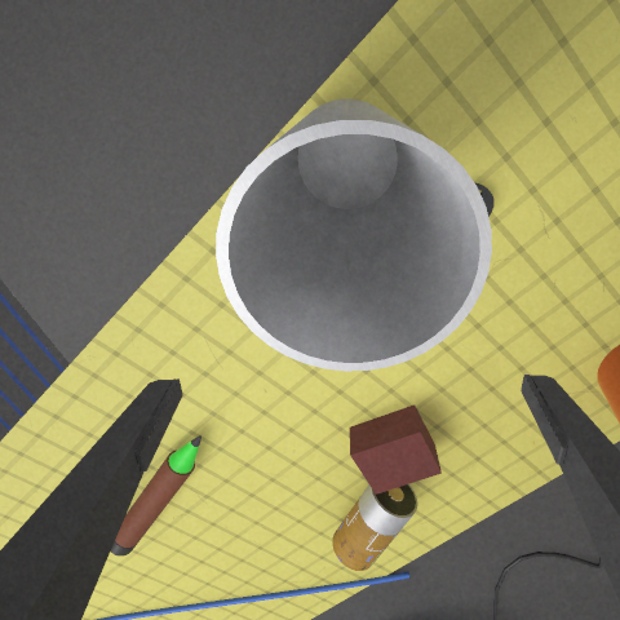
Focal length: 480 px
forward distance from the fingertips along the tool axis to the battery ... 12.2 centimeters
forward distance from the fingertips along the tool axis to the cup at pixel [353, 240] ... 11.0 centimeters
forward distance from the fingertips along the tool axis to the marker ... 13.1 centimeters
